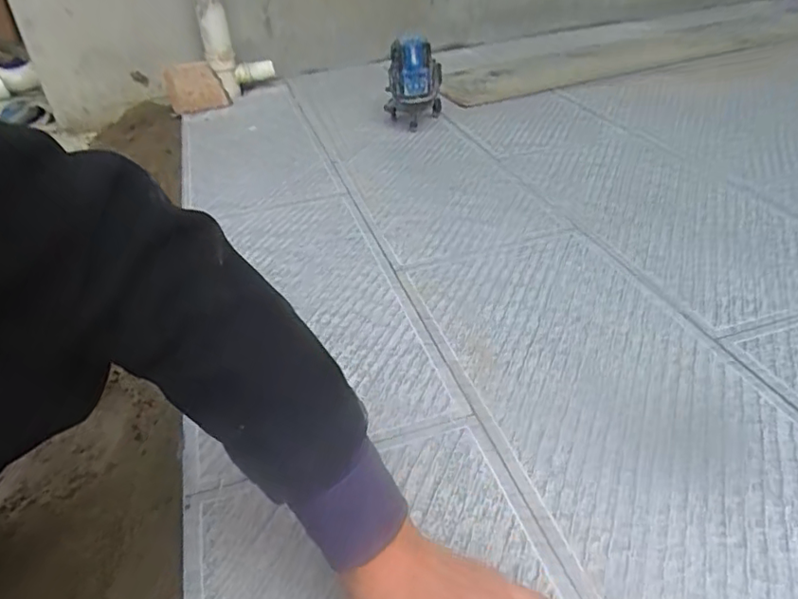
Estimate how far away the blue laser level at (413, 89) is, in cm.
133.0
